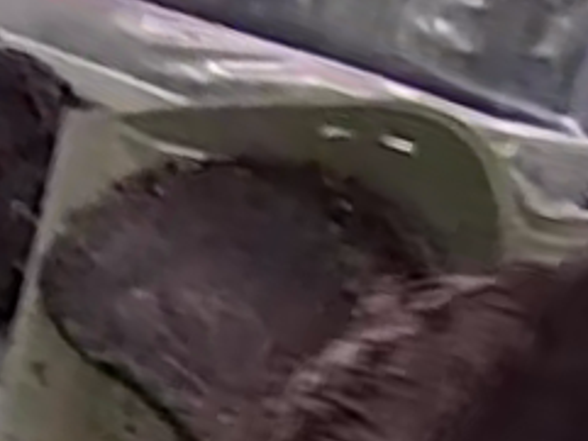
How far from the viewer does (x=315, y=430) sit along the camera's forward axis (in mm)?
306

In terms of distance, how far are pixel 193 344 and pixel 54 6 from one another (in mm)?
289

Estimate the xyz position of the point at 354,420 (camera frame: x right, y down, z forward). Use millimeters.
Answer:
(13, 43, 310)

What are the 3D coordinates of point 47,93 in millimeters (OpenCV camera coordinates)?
(-130, -67, 774)

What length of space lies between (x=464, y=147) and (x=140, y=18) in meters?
0.236

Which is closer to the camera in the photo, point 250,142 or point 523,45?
point 250,142

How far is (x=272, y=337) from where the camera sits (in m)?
0.656

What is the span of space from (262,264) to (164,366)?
81mm

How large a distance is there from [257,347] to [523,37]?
1.043 feet

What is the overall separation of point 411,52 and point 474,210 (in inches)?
8.00

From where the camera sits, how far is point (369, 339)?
1.099 ft

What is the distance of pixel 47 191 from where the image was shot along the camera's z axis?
0.740 meters

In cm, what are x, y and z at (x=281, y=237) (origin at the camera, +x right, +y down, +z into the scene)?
(-0.6, 0.8, 70.1)

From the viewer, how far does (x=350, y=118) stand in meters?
0.719

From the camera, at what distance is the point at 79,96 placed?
78.3 centimetres

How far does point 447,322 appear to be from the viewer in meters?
0.329

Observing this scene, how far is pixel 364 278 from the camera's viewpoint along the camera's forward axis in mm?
684

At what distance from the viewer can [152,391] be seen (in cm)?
62.9

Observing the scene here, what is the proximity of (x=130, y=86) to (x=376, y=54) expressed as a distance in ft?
0.551
